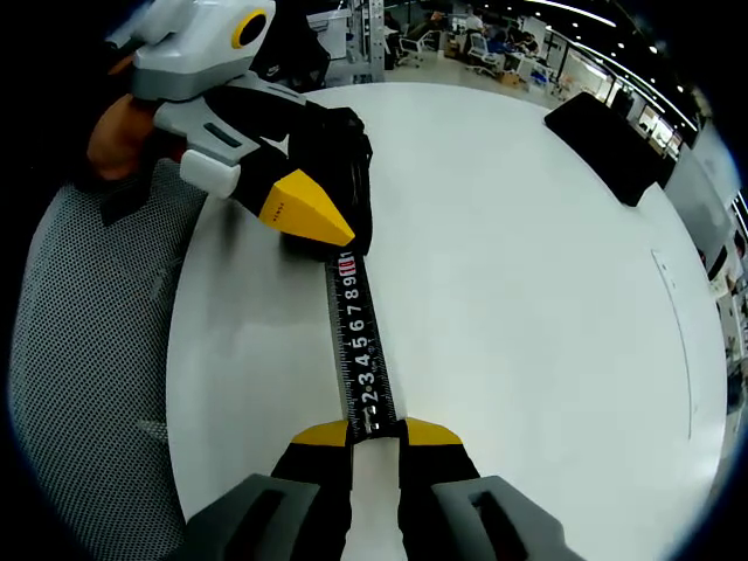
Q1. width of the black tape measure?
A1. Approx. 24mm

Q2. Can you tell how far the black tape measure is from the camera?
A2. Approx. 119mm

